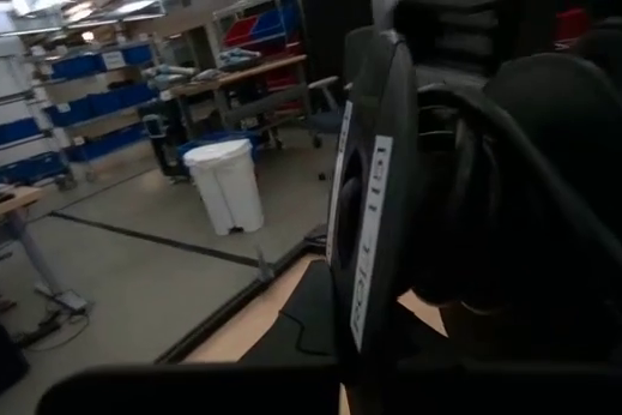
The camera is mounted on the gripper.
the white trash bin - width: 0.40 meters
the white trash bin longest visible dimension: 0.62 meters
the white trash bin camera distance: 2.60 meters
